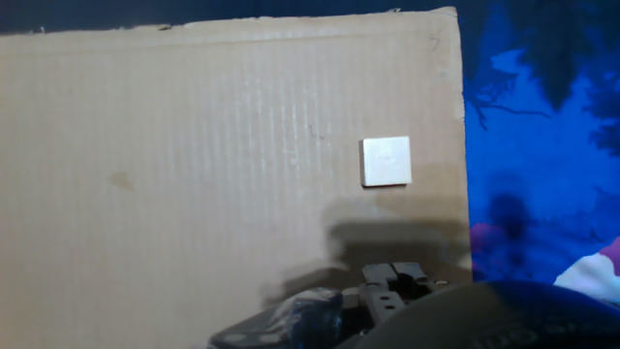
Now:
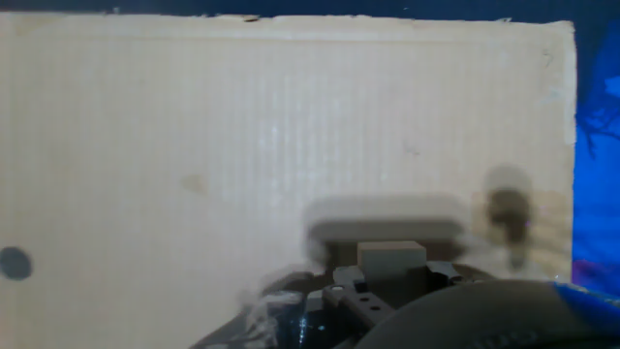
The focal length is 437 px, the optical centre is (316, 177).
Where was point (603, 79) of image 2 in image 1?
[488, 56]
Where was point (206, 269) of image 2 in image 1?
[141, 256]
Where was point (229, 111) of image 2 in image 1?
[149, 112]
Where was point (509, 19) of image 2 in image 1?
[398, 10]
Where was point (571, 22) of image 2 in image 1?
[454, 8]
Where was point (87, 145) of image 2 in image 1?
[25, 153]
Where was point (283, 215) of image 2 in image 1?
[206, 203]
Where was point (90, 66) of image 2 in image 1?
[22, 82]
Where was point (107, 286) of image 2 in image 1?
[53, 278]
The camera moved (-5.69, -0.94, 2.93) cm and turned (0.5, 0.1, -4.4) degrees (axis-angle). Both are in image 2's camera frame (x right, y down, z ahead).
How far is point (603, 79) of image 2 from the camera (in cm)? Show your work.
Same point in image 1: (488, 56)
Lens distortion: small
Corrected for the turn = (488, 56) rotated by (-0.5, -0.1, 4.4) degrees = (495, 74)
Parallax in x = 495 - 603 = -108 px
Pixels from centre = 495 - 316 = 179 px
Depth = (focal length · move right - pixels from centre · move ahead) / parallax = (437 · (-5.69) - 179 · 2.93) / (-108) = (-2486.53 - 524.47) / (-108) = -3011 / (-108) = 27.9 cm
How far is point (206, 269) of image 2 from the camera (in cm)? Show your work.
Same point in image 1: (141, 256)
Lens distortion: small
Corrected for the turn = (141, 256) rotated by (-0.5, -0.1, 4.4) degrees = (134, 246)
Parallax in x = 134 - 206 = -72 px
Pixels from centre = 134 - 316 = -182 px
Depth = (focal length · move right - pixels from centre · move ahead) / parallax = (437 · (-5.69) - (-182) · 2.93) / (-72) = (-2486.53 - (-533.26)) / (-72) = -1953.27 / (-72) = 27.1 cm
